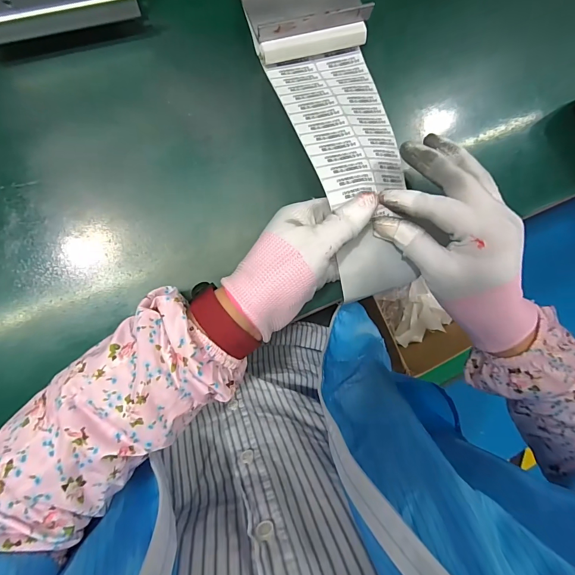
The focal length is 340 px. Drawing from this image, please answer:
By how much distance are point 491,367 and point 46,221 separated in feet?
1.267

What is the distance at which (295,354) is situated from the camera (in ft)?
1.499

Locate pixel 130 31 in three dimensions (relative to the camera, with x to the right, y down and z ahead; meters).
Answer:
(-0.144, -0.234, 0.282)

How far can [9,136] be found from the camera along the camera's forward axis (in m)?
0.268

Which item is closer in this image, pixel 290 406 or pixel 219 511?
pixel 219 511

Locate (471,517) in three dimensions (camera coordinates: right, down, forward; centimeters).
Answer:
(9.7, 12.1, 20.0)

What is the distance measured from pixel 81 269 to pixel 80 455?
14.5cm

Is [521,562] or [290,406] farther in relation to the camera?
[290,406]

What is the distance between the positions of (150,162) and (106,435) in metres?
0.216

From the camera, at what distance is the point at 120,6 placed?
0.257m

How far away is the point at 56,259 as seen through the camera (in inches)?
10.92

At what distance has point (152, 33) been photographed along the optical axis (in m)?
0.288

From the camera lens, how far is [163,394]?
0.735 ft

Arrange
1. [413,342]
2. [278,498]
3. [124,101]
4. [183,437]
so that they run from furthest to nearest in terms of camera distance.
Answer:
[413,342] → [183,437] → [124,101] → [278,498]

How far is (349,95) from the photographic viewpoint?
1.003ft

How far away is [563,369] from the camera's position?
0.868 ft

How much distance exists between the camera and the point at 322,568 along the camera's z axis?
20.8cm

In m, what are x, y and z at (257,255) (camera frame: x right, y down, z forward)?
(-0.021, -0.024, 0.239)

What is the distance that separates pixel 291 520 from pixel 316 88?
1.115 feet

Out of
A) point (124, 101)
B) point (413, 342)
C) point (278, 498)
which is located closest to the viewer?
point (278, 498)

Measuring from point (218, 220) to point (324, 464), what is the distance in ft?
0.697

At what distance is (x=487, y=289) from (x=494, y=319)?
28 millimetres

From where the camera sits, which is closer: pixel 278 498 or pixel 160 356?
pixel 160 356
